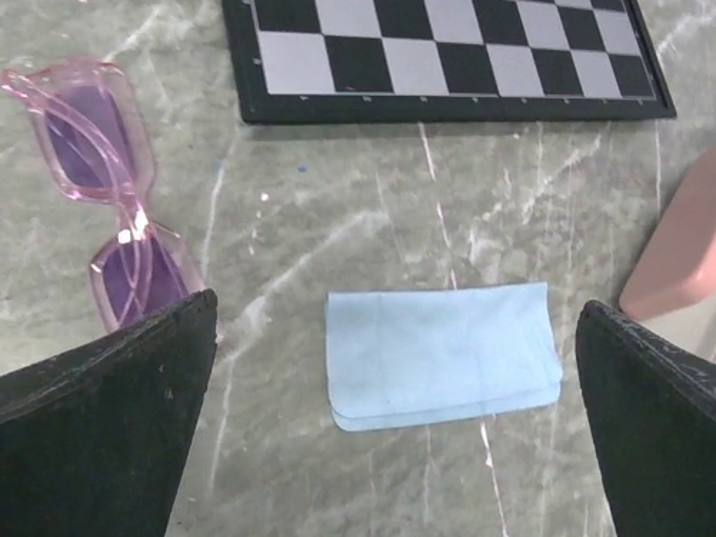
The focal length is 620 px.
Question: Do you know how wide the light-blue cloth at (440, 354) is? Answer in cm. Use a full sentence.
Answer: The width across the light-blue cloth at (440, 354) works out to 6.7 cm.

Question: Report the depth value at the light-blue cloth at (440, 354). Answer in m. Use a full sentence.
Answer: The camera is separated from the light-blue cloth at (440, 354) by 0.326 m.

